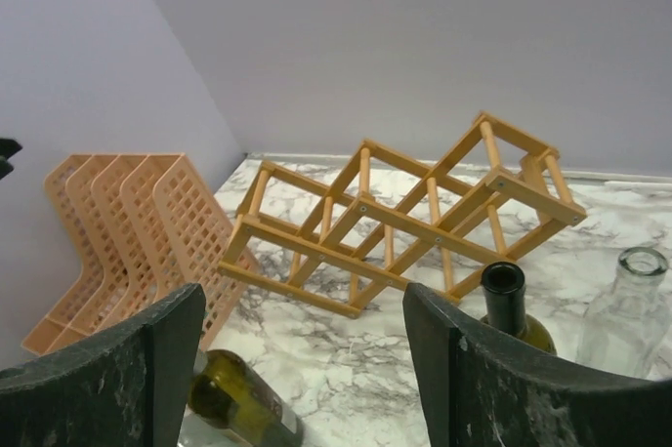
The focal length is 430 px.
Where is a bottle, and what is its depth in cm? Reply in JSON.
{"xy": [233, 400], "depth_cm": 43.7}
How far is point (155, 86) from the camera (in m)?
0.935
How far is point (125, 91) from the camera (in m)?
0.882
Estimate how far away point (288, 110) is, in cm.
96.7
